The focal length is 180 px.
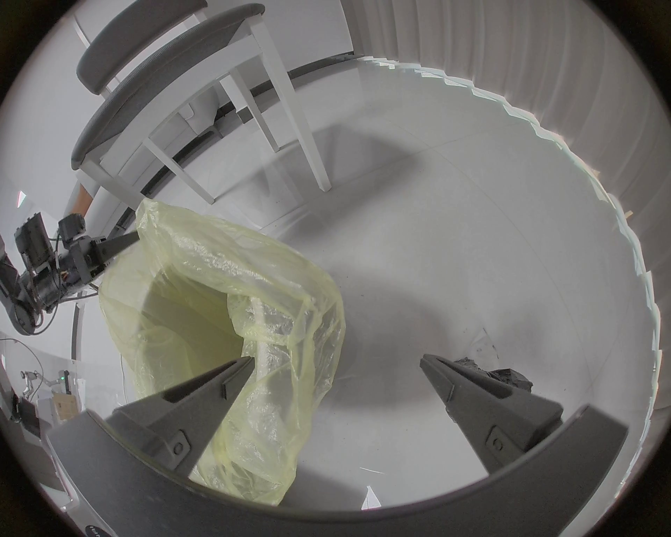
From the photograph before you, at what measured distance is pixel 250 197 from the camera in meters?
0.558

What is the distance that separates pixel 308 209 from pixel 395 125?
0.464m

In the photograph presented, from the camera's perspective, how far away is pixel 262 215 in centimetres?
50.7

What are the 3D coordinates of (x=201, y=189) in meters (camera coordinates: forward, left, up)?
(0.560, 0.508, 0.303)

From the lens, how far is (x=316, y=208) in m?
0.461

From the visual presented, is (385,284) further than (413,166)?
No

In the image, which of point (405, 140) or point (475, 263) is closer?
point (475, 263)

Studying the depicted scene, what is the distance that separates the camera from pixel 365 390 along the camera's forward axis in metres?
0.285

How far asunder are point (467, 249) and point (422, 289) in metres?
0.135

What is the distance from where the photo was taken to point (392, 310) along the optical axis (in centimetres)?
32.6

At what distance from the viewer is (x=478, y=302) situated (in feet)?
0.942

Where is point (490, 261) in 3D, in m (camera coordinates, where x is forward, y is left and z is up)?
(0.306, -0.321, 0.017)

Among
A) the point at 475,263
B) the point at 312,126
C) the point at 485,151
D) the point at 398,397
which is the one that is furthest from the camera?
the point at 312,126

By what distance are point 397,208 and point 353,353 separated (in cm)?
32.9

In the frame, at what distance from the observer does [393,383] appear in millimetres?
278

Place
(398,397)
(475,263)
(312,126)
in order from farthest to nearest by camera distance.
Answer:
(312,126) > (475,263) > (398,397)

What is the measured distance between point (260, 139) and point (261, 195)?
0.455m

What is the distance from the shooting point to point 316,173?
0.423 m

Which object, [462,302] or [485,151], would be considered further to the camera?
[485,151]

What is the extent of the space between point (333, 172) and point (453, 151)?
37.8cm

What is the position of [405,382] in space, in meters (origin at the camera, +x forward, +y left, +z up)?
(0.273, -0.122, -0.197)

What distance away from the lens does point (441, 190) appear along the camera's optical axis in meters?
0.392

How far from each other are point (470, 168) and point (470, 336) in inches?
17.40
